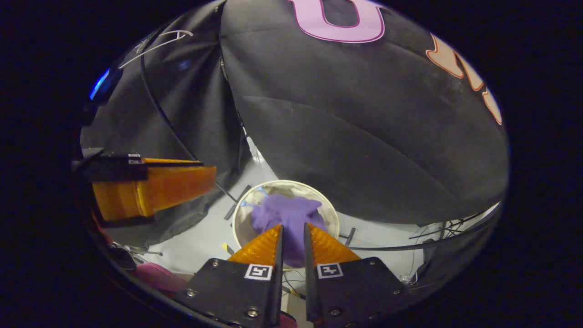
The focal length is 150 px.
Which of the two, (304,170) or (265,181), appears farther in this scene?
(265,181)

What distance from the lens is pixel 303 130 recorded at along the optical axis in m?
0.57

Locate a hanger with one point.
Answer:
[156,43]

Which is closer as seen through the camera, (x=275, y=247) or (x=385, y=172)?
(x=275, y=247)

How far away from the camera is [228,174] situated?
952 mm

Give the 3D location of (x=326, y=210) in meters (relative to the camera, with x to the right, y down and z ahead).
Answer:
(0.127, 0.180, 0.511)

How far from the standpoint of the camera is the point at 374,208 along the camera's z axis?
0.67m

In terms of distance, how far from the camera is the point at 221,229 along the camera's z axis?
923 millimetres

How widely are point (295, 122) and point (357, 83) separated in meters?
0.31

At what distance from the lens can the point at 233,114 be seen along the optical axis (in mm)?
750

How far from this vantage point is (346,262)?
0.212 feet

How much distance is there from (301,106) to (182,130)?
22.08 inches

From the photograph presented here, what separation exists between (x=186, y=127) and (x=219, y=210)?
0.79 metres

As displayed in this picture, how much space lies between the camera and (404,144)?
357 millimetres

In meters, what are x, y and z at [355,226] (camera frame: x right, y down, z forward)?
(0.390, 0.413, 0.770)

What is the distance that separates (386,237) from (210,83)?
1.41 m

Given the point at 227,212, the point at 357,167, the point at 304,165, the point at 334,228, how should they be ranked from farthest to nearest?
1. the point at 227,212
2. the point at 304,165
3. the point at 357,167
4. the point at 334,228

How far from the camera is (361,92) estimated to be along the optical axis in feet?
1.08
